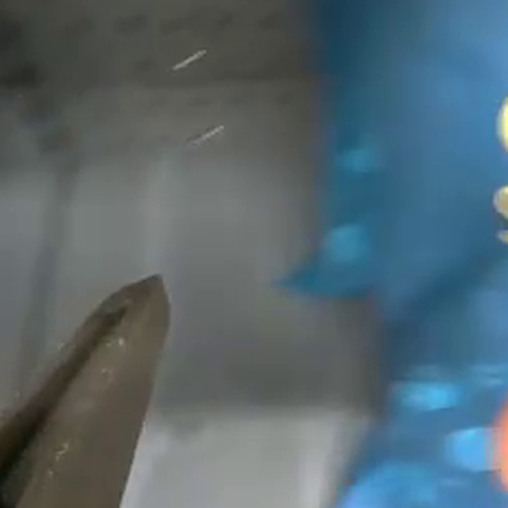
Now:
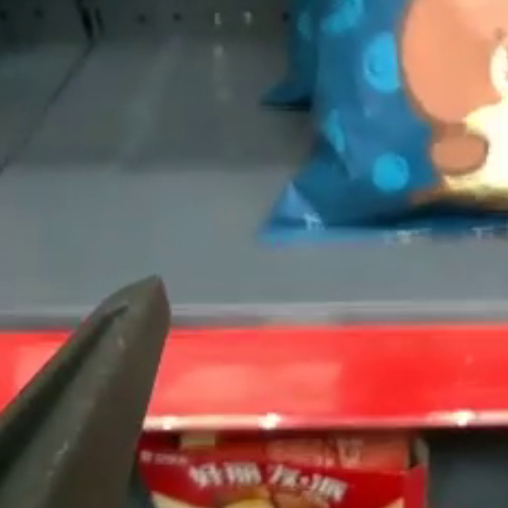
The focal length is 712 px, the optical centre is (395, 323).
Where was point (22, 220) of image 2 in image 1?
out of view
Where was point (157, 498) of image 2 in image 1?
out of view
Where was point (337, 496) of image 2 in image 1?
out of view
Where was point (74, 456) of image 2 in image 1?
on the gripper
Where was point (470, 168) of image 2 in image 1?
out of view
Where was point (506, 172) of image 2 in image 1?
out of view
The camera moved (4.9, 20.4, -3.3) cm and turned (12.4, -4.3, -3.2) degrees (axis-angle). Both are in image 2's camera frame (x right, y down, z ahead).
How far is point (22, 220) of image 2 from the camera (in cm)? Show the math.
Same point in image 1: out of view, so can't triangulate
Depth by eye ≈ 33.8 cm
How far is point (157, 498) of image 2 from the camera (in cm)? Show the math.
Same point in image 1: out of view, so can't triangulate
Depth by eye ≈ 65.7 cm
